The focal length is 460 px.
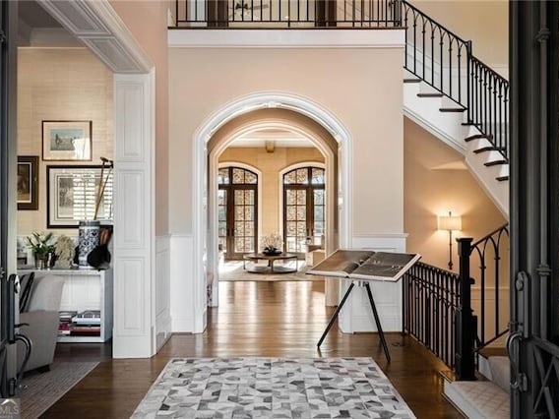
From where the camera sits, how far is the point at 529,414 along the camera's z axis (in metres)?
2.04

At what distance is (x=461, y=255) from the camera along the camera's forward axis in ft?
11.6

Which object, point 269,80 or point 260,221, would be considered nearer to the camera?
point 269,80

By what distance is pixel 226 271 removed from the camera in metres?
11.0

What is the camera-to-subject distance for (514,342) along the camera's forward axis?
204 centimetres

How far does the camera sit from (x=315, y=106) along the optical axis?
5404mm

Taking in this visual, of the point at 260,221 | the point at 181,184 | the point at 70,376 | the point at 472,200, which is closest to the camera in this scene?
the point at 70,376

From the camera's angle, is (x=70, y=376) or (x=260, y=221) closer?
(x=70, y=376)

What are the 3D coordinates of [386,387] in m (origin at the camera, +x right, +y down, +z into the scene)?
(0.83, 1.39, 3.61)

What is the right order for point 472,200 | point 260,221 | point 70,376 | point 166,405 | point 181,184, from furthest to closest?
1. point 260,221
2. point 472,200
3. point 181,184
4. point 70,376
5. point 166,405

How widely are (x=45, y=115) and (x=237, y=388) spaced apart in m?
4.04

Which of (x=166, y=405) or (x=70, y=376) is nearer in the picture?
(x=166, y=405)

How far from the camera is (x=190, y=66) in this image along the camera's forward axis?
542 cm

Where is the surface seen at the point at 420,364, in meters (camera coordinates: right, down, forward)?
(1.28, 1.41, 4.19)

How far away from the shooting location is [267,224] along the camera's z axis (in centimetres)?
1380

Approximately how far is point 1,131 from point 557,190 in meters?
2.23

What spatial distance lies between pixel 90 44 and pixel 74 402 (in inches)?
107

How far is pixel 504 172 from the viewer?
553 cm

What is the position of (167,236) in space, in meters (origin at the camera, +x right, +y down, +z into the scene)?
(-1.26, 0.31, 5.18)

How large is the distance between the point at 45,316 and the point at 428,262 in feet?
19.4

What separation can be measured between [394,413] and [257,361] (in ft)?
4.86

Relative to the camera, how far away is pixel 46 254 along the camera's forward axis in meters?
5.14

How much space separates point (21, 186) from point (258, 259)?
6.12m
